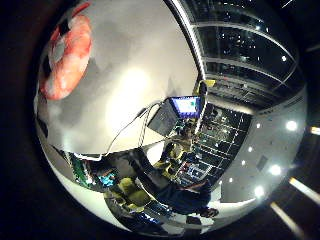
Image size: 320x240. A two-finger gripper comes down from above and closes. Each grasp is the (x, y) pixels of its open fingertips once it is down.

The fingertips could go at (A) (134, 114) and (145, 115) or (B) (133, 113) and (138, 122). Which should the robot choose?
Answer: A

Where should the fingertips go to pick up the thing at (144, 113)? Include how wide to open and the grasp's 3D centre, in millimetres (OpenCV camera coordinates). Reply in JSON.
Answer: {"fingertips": [[138, 109], [143, 118]], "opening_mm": 69, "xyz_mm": [-158, 76, 391]}

